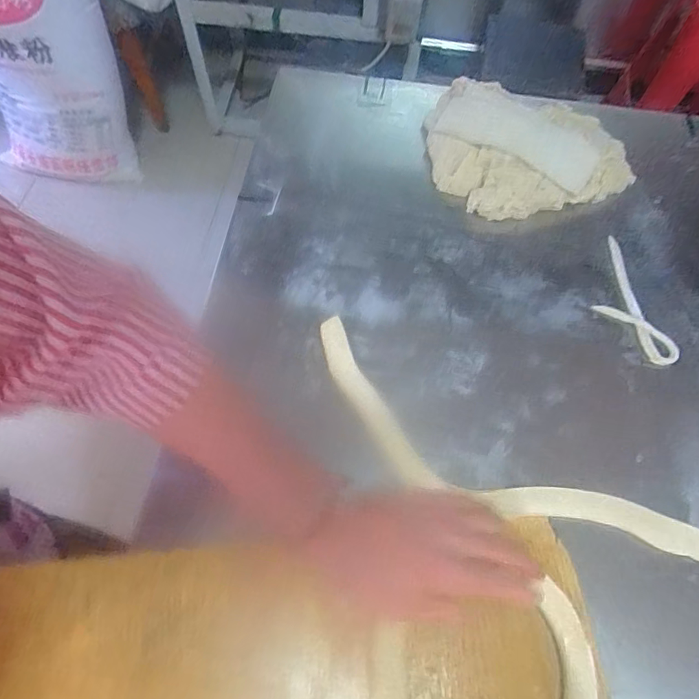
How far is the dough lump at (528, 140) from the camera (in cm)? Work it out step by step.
Opposite edges: (424, 119), (632, 184)
Physical span ~ 24.2 cm
Apparent span = sqrt((632 - 424)**2 + (184 - 119)**2) = 218 px
Focal length ~ 490 px
Depth = focal length * physical span / apparent span = 490 * 24.2 / 218 = 54.4 cm
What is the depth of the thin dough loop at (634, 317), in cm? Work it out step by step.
Opposite edges: (607, 239), (678, 360)
Physical span ~ 14.3 cm
Apparent span = sqrt((678 - 607)**2 + (360 - 239)**2) = 140 px
Depth = focal length * physical span / apparent span = 490 * 14.3 / 140 = 50.0 cm
